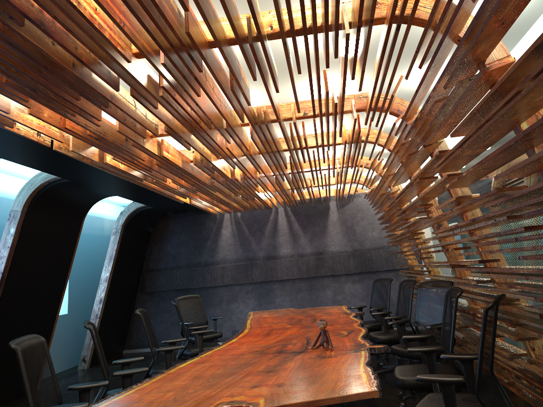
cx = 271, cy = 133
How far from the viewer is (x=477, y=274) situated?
4.21m

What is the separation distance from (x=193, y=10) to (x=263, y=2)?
559mm

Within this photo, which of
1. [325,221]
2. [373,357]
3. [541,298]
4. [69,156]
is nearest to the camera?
[541,298]

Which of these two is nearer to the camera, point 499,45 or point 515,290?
point 499,45

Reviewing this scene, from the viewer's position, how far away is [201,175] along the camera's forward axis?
7.02m

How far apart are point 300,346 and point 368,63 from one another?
9.62 feet

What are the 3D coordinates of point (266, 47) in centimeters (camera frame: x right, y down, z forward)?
(-3, -57, 311)

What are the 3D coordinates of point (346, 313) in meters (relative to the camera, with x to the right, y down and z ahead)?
(1.10, 2.63, 6.81)

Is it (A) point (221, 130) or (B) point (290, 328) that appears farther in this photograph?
(B) point (290, 328)

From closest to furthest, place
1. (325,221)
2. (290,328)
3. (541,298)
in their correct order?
(541,298) → (290,328) → (325,221)

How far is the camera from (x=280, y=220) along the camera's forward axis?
436 inches

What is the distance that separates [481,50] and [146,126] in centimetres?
295

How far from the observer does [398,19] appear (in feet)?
9.42

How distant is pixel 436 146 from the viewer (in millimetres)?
4528

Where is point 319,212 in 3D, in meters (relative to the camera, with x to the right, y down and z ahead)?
(1.13, 1.87, 11.00)

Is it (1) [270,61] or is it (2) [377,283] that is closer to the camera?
(1) [270,61]

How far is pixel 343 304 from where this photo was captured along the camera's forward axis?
1039 cm

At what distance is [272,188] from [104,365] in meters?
5.23

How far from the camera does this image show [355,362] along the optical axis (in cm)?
339

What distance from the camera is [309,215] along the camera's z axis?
11006 mm

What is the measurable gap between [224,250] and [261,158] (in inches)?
200

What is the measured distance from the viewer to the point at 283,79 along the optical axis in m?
5.23

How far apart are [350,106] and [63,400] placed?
5.88 meters
